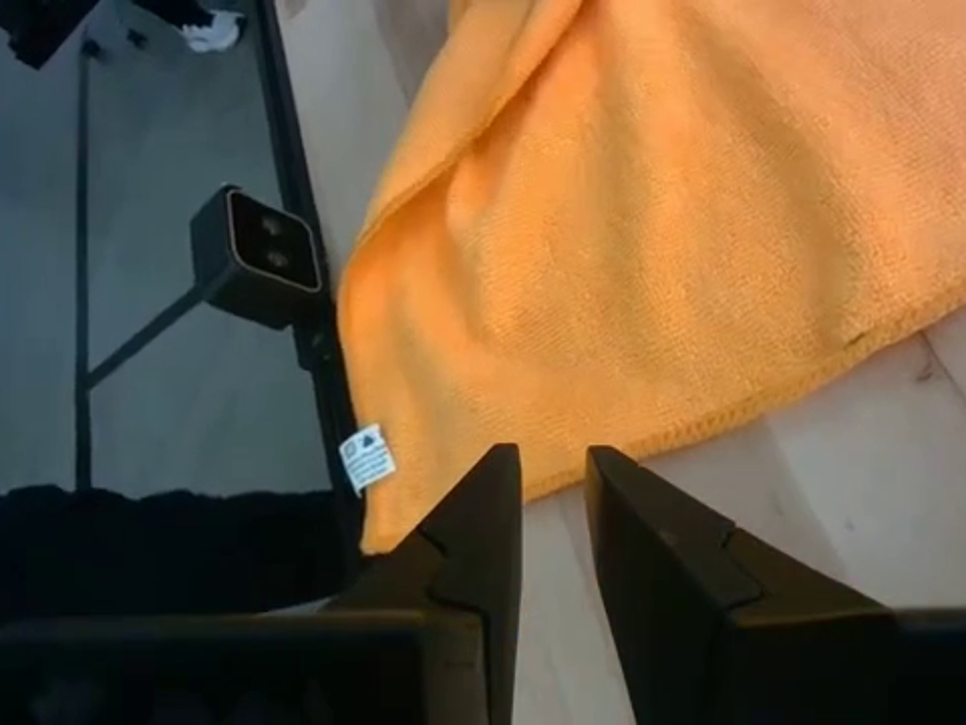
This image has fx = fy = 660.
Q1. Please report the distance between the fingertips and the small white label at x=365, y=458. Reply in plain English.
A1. My estimate: 16.0 cm.

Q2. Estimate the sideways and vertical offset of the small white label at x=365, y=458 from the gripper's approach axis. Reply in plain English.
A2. The gripper should go 6.6 cm to the left and 6.8 cm down.

